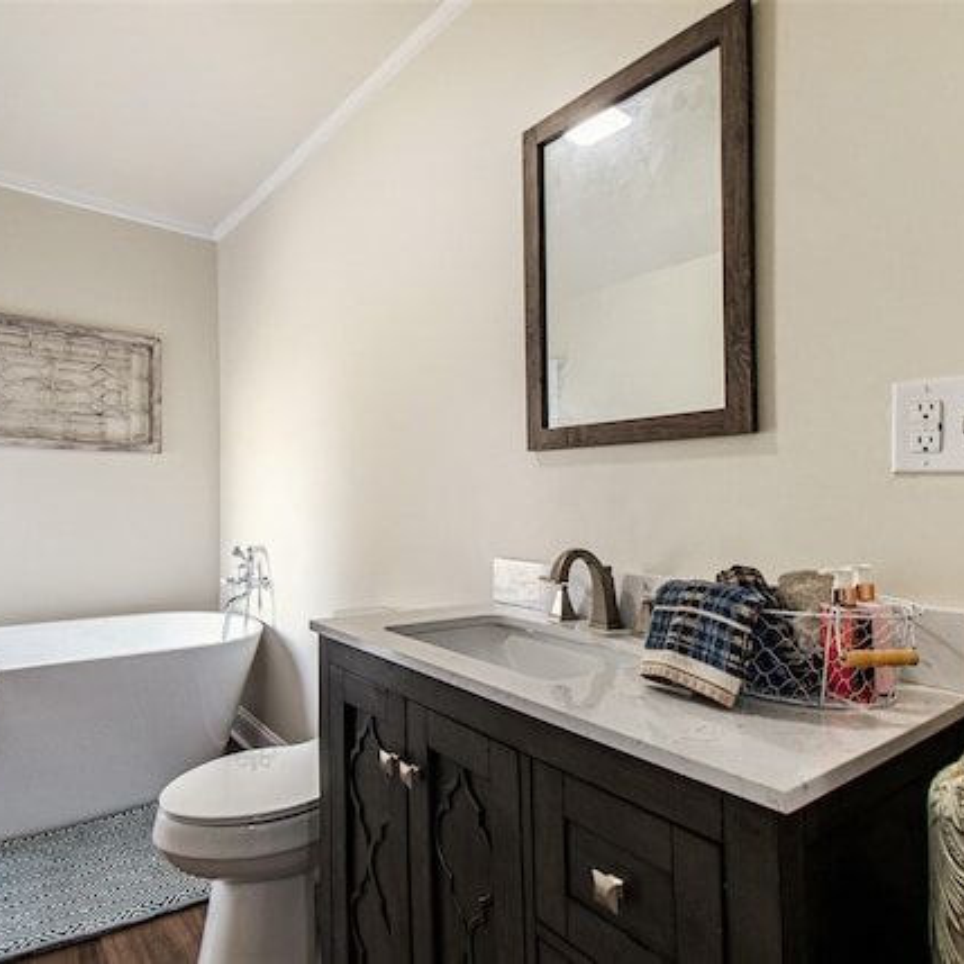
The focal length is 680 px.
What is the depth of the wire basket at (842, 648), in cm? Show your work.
Edges: (749, 657), (921, 657)
Physical span: about 23.2 cm
Span in the image = 921 - 749 = 172 px
Depth = focal length * physical span / span in the image = 680 * 23.2 / 172 = 91.7 cm
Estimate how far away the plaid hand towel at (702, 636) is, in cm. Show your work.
Edges: (722, 582), (692, 696)
Physical span: about 16.3 cm
Span in the image = sqrt((722 - 692)^2 + (696 - 582)^2) = 118 px
Depth = focal length * physical span / span in the image = 680 * 16.3 / 118 = 93.9 cm
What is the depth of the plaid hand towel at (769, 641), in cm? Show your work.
Edges: (752, 566), (786, 701)
Physical span: about 18.9 cm
Span in the image = sqrt((786 - 752)^2 + (701 - 566)^2) = 139 px
Depth = focal length * physical span / span in the image = 680 * 18.9 / 139 = 92.5 cm
